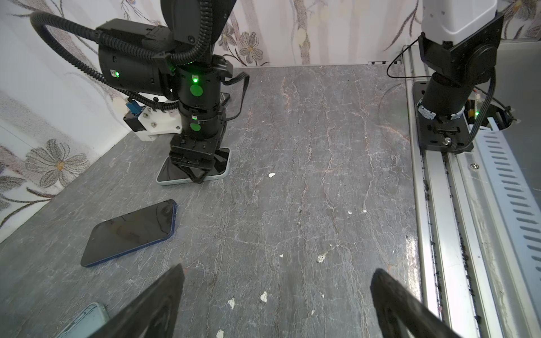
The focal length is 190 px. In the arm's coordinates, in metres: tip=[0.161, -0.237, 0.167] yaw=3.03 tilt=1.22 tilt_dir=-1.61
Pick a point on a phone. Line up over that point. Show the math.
Phone: pixel (145, 227)
Going straight down, the gripper lands at: (303, 318)
Error right in the picture: about -0.251 m
Error up in the picture: about 0.123 m
Picture right, in the arm's axes = (cos(yaw), sin(yaw)) = (cos(3.03), sin(3.03)) = (-0.994, 0.111)
Picture up, in the arm's axes = (-sin(yaw), cos(yaw)) = (-0.111, -0.994)
Move = error right * picture right + error up * picture up = -0.251 * (-0.994, 0.111) + 0.123 * (-0.111, -0.994) = (0.236, -0.150) m
Goal = tip + move = (0.161, -0.237) + (0.236, -0.150) = (0.397, -0.387) m
Distance to move = sqrt(0.236^2 + (-0.150)^2) = 0.280 m
Already lined up (within 0.02 m)? 0.280 >= 0.02, so no
